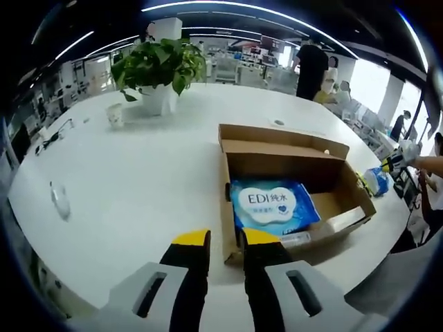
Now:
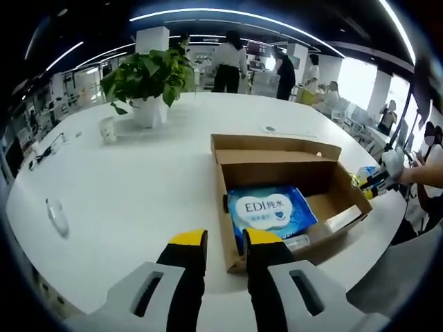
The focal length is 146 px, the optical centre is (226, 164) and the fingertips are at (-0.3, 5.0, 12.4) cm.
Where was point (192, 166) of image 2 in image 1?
[198, 154]
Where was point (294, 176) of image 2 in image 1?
[300, 171]
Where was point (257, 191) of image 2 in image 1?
[262, 184]
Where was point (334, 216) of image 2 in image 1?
[337, 216]
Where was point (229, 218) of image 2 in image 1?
[230, 207]
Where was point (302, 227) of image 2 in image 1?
[304, 224]
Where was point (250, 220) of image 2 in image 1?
[252, 212]
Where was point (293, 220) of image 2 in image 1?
[295, 216]
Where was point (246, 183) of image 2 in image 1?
[250, 174]
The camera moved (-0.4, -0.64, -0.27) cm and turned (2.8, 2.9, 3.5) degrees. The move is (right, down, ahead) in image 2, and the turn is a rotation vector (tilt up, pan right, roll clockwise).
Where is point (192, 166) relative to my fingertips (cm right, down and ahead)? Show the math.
Match in image 1: (198, 154)
Lens distortion: small
Corrected for the turn = (198, 154) rotated by (-2.8, -2.9, -3.5) degrees = (190, 163)
Shift in y = 163 − 166 = -3 px, too small to triangulate
Estimated depth ≈ 35.6 cm
Right of the camera = (x − centre x) × depth ÷ focal length = (192 − 226) × 35.6 ÷ 146 = -8.3 cm
Down from the camera = (y − centre y) × depth ÷ focal length = (166 − 164) × 35.6 ÷ 146 = 0.5 cm
Offset = (right, down, depth) − fingertips = (-8.3, 0.5, 35.6) − (-0.3, 5.0, 12.4) = (-8.0, -4.5, 23.2) cm
Would closing now pinch that exact spot? no
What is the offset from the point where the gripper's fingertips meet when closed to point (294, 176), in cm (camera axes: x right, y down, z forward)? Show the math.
Match in image 1: (300, 171)
Lens distortion: small
Corrected for the turn = (300, 171) rotated by (-2.8, -2.9, -3.5) degrees = (292, 174)
Shift in x = 292 − 294 = -2 px, too small to triangulate
Estimated depth ≈ 28.0 cm
Right of the camera ≈ 14.2 cm
Down from the camera ≈ 2.4 cm
Offset = (right, down, depth) − fingertips = (14.2, 2.4, 28.0) − (-0.3, 5.0, 12.4) = (14.5, -2.6, 15.6) cm
Would closing now pinch that exact spot? no
